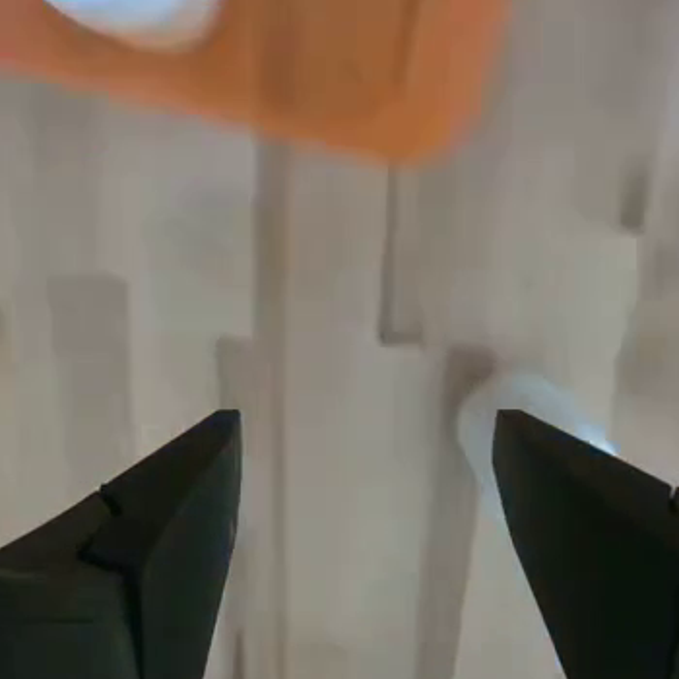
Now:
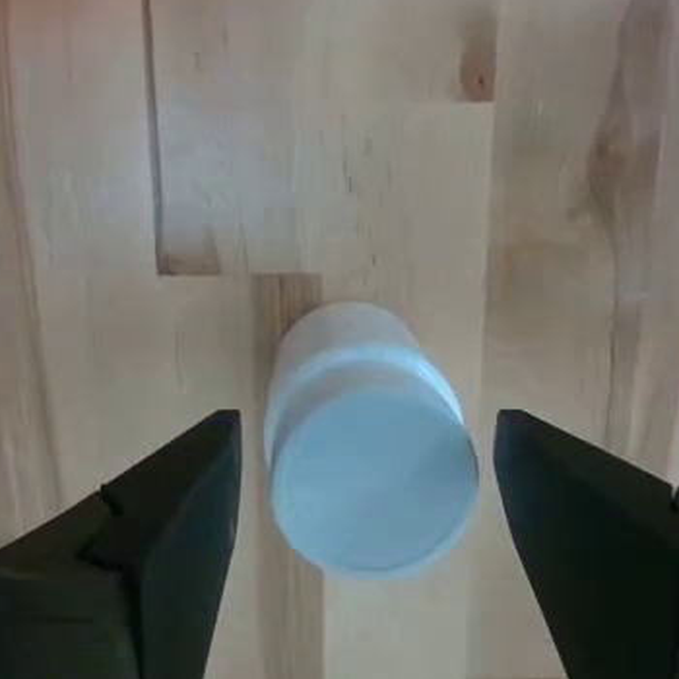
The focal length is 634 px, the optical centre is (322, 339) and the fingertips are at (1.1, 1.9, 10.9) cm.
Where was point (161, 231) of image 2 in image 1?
[386, 310]
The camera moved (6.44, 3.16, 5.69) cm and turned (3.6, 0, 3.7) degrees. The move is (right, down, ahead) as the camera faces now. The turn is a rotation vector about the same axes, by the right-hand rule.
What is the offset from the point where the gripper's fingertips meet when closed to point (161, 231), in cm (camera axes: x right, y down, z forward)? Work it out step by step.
Same point in image 1: (386, 310)
Lens distortion: small
With the camera's turn undone = (386, 310) rotated by (-3.6, 0, -3.7) degrees = (385, 346)
Shift in x = 385 − 161 = 224 px
Pixels from centre = 385 − 322 = 63 px
Depth = (focal length × move right − pixels from centre × move ahead) ÷ shift = (634 × 6.44 − 63 × 5.69) ÷ 224 = (4082.96 − 358.47) ÷ 224 = 3724.49 ÷ 224 = 16.6 cm
Right of the camera = (x − centre x) × depth ÷ focal length = (161 − 322) × 16.6 ÷ 634 = -4.2 cm
Down from the camera = (y − centre y) × depth ÷ focal length = (231 − 339) × 16.6 ÷ 634 = -2.8 cm
From the fingertips = (right, down, depth) − fingertips = (-4.2, -2.8, 16.6) − (1.1, 1.9, 10.9) = (-5.3, -4.7, 5.7) cm
Between the fingers? no
